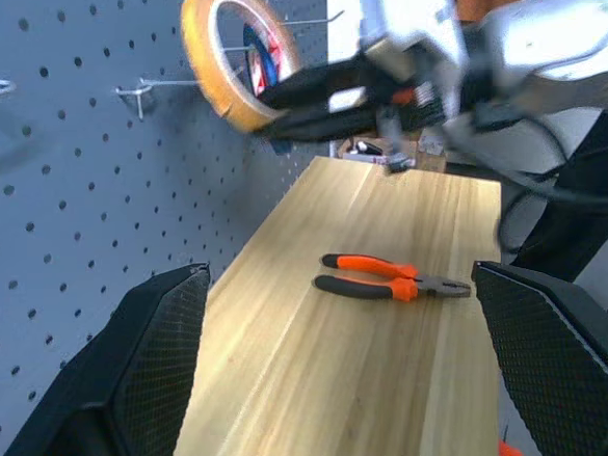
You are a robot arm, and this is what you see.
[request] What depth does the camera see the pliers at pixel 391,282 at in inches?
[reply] 15.9 inches
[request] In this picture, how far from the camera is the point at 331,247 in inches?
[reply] 18.2 inches
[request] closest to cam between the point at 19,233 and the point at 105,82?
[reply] The point at 19,233
